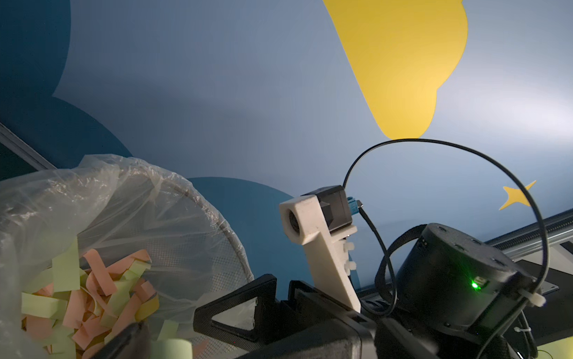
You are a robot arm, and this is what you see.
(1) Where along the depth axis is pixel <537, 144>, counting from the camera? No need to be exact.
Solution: 0.45 metres
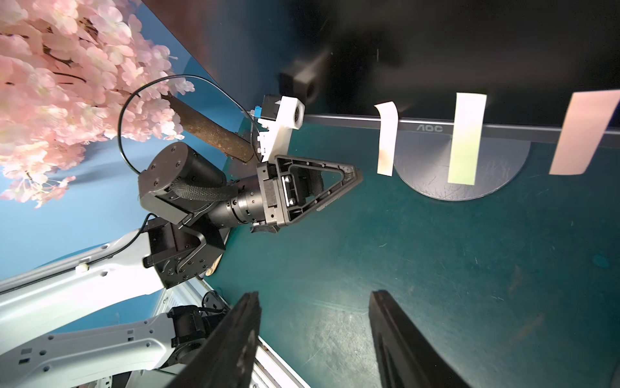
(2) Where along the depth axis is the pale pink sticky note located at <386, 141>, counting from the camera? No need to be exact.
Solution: 0.24 metres
